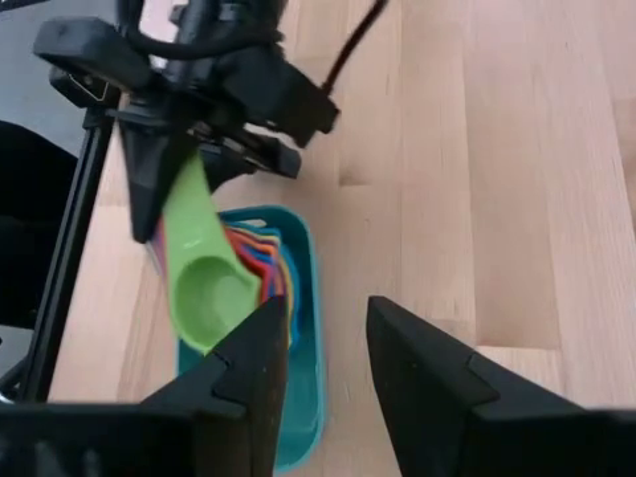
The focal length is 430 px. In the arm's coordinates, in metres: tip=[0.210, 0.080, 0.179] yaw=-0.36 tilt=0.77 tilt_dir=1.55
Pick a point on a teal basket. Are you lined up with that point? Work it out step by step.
Teal basket: pixel (305, 412)
Where the gripper would land if it went straight down: (395, 363)
Offset right in the picture ≈ -0.062 m
Offset up in the picture ≈ -0.032 m
Picture right, in the arm's axes = (cos(yaw), sin(yaw)) = (cos(-0.36), sin(-0.36)) = (0.936, -0.352)
Picture up, in the arm's axes = (-sin(yaw), cos(yaw)) = (0.352, 0.936)
Move = offset right × picture right + offset up × picture up = -0.062 × (0.936, -0.352) + (-0.032) × (0.352, 0.936) = (-0.069, -0.008) m
Goal = tip + move = (0.210, 0.080) + (-0.069, -0.008) = (0.141, 0.072) m
Length of the move = √((-0.069)² + (-0.008)²) = 0.069 m
Lined up (within 0.02 m)? 0.069 ≥ 0.02, so no
